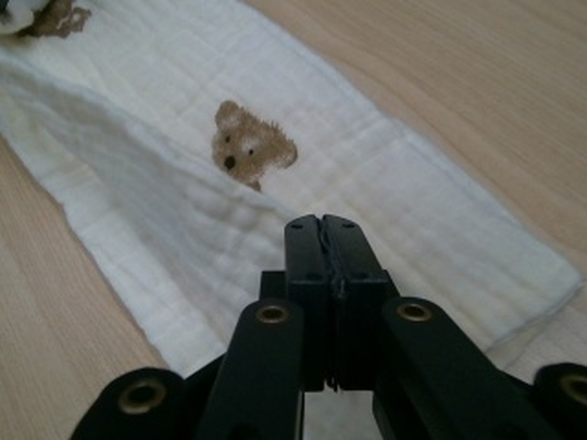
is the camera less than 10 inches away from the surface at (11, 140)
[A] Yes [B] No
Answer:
A
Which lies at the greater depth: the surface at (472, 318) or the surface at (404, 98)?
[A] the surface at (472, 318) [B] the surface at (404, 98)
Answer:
B
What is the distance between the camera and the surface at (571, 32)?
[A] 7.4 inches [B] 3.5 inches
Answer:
A
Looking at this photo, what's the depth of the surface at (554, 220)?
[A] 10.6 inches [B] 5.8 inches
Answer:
B
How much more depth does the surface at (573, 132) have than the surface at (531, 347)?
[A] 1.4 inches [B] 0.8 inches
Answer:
A
